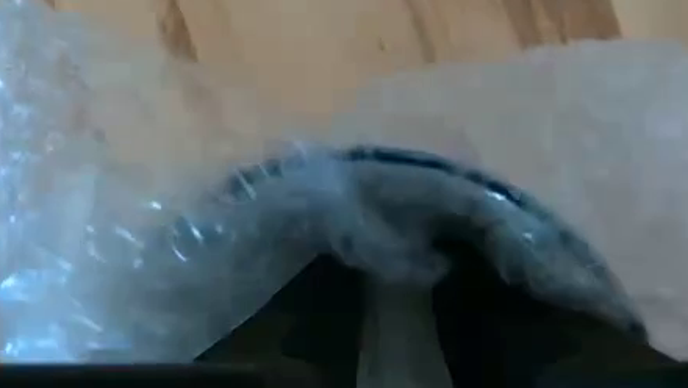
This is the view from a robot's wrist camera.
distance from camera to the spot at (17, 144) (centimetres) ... 15
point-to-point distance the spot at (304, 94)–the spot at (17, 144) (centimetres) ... 9
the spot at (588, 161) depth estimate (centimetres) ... 13
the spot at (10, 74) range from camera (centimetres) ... 15
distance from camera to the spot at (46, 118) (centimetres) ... 15
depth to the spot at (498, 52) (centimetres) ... 13
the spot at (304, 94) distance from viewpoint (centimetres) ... 14
